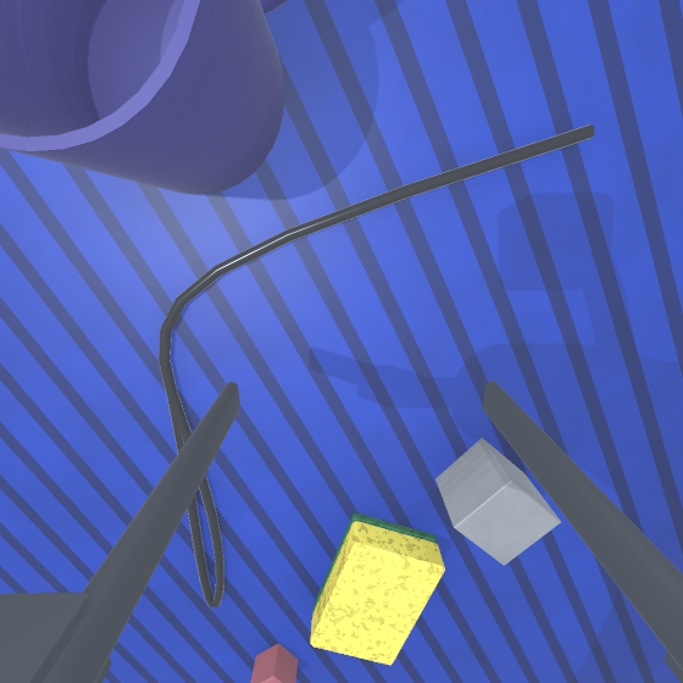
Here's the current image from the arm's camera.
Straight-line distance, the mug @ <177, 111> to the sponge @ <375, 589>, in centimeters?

25.6 centimeters

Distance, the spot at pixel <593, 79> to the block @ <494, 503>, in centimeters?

20.8 centimeters

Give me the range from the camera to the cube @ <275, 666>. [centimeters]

25.4 centimeters

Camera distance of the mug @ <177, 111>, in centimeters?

9.1 centimeters

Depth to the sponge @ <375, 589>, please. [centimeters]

21.8 centimeters

